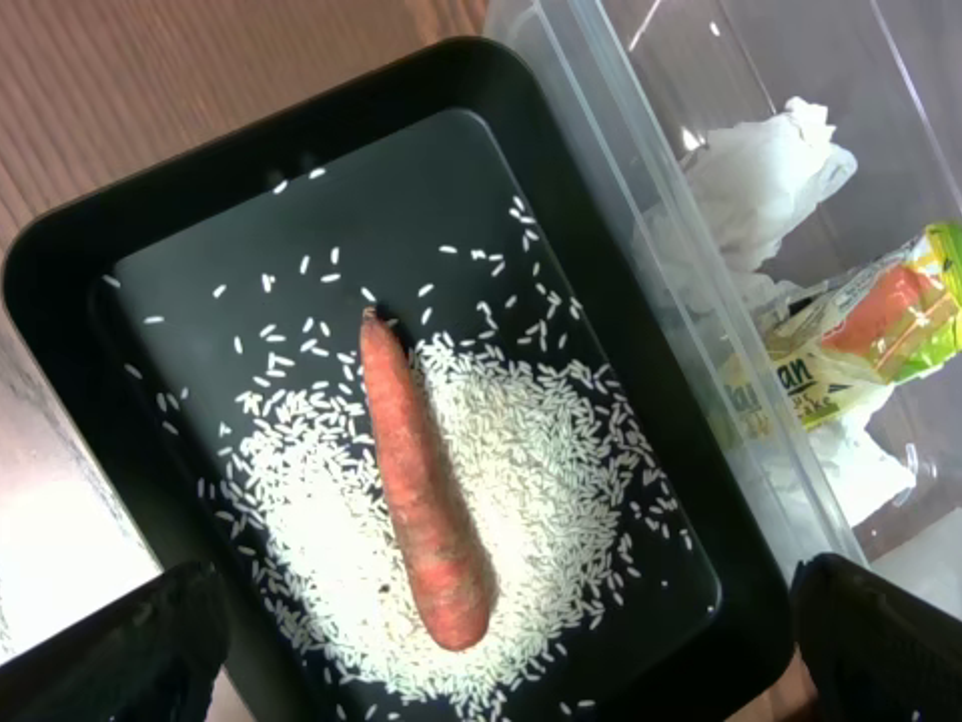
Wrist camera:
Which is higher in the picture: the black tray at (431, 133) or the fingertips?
In the picture, the black tray at (431, 133) appears higher than the fingertips.
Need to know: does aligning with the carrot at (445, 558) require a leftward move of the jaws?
Yep
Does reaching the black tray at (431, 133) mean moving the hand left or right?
The black tray at (431, 133) is positioned to the gripper's left.
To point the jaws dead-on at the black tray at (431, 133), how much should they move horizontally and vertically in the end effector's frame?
To line the gripper up with the black tray at (431, 133) in its own frame, it should move 3.0 cm left and 3.9 cm up.
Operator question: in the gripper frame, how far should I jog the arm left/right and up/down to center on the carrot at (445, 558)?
The alignment correction needed for the carrot at (445, 558) in the gripper frame is 2.1 cm left and 9.8 cm down.
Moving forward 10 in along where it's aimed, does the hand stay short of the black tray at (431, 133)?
Nope
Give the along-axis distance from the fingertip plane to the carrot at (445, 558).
Measured along the approach axis, the fingertips are short of the carrot at (445, 558) by 11.3 cm.
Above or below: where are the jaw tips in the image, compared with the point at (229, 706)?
In the image, the jaw tips are above the point at (229, 706).
